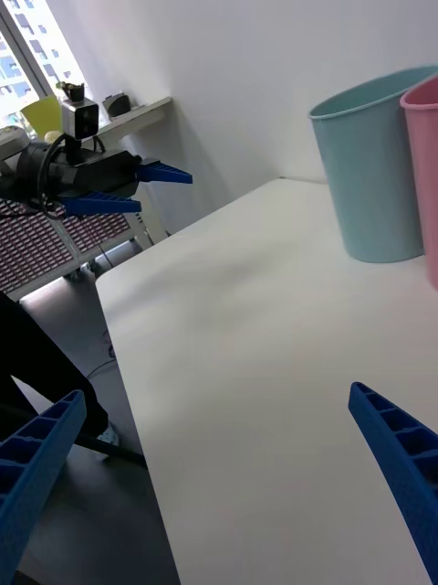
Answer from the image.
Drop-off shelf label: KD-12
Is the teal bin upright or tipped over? The teal bin is standing upright.
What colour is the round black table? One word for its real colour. White
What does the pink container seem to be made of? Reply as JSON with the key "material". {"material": "plastic"}
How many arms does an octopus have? Eight arms
distance from camera to the white ledge at (137,112), in m? 1.483 meters
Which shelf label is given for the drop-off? Shelf label KD-12
